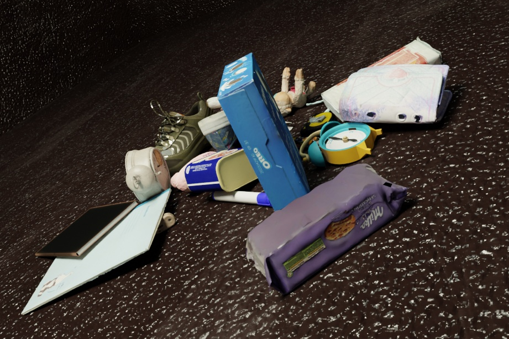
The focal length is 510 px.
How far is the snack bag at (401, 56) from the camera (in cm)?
95.0
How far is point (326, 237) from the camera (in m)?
0.60
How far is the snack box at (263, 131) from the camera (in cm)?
76.2
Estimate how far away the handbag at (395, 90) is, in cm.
81.6
